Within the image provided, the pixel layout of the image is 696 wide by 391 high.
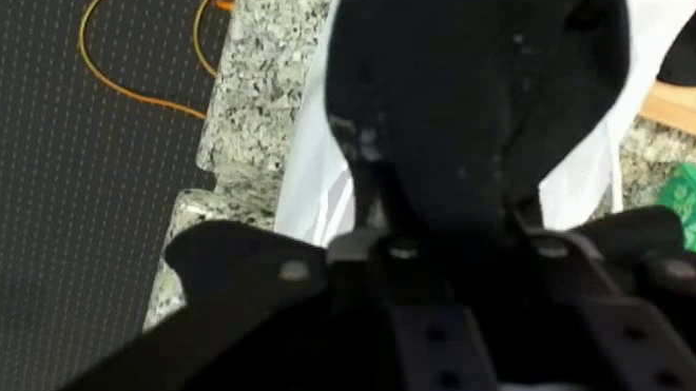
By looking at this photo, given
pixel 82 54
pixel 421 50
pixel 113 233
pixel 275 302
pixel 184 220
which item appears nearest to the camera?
pixel 275 302

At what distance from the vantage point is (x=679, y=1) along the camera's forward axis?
34.5 cm

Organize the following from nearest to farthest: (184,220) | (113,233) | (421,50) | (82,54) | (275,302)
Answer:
(275,302) → (421,50) → (184,220) → (82,54) → (113,233)

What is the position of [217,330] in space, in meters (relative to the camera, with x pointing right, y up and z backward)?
(-0.018, -0.019, -0.107)

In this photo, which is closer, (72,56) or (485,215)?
(485,215)

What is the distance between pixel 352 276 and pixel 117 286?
1.798 meters

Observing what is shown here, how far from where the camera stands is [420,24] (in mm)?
135

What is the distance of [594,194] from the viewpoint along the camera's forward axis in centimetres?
39.4

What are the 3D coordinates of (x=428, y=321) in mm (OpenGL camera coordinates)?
(10, -16, -103)

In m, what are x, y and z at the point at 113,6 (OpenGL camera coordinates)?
(-0.473, 0.381, -1.512)

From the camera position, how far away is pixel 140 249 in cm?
178.0

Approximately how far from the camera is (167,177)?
1693 mm

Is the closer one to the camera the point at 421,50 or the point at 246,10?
the point at 421,50

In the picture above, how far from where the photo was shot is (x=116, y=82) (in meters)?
1.586

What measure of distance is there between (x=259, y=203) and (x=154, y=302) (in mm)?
129

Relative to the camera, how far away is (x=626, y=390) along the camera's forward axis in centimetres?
9.2

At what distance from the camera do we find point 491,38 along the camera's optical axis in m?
0.136

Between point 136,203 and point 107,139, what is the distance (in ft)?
0.546

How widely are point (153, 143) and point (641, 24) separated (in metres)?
1.415

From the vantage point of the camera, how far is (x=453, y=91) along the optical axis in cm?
13.4

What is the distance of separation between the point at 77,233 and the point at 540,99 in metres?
1.741

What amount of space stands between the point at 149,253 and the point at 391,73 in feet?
5.656

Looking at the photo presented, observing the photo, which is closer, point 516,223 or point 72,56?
point 516,223
